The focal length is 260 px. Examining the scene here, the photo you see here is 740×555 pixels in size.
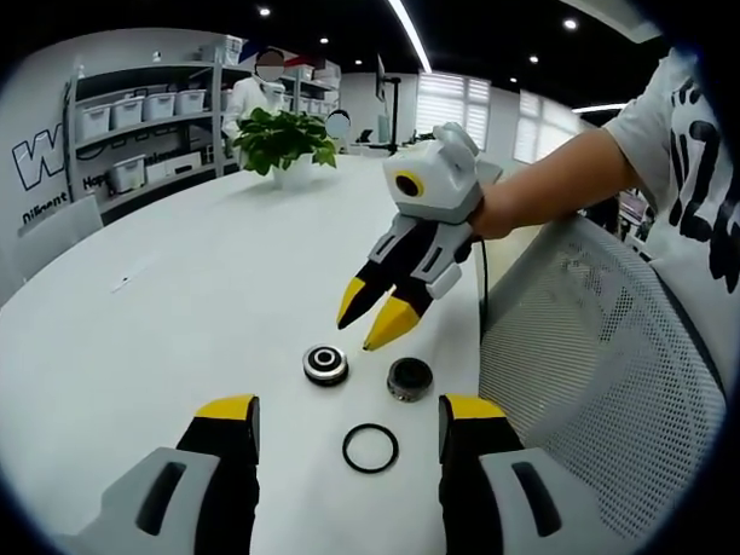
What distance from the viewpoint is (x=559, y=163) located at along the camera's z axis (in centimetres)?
22.0

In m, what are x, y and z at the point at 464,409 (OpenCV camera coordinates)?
(0.039, 0.054, 0.090)

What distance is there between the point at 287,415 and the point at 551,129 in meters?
6.098

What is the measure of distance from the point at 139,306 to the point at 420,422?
1.359 feet

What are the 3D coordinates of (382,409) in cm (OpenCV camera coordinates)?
(1.2, 11.9, 21.0)

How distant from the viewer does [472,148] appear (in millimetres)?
178

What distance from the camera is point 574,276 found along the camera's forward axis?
0.719ft

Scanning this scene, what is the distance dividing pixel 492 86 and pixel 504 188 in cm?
576.3

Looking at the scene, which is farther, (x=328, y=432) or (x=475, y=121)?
(x=475, y=121)

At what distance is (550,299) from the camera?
24.5 cm

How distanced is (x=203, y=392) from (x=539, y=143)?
6029mm

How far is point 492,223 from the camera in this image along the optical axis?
0.230 metres

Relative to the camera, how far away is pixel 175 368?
20.6cm

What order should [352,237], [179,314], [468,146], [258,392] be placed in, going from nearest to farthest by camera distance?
[468,146] → [258,392] → [179,314] → [352,237]

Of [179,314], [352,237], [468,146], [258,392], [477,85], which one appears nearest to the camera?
[468,146]

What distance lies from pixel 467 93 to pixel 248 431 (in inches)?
234.10

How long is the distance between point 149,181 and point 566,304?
2.711 meters

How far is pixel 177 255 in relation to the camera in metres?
0.407

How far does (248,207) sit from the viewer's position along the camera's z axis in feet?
2.163

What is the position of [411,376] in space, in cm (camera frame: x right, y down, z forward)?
(3.9, 9.1, 22.1)

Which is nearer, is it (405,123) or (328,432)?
(328,432)

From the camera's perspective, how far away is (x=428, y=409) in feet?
0.693
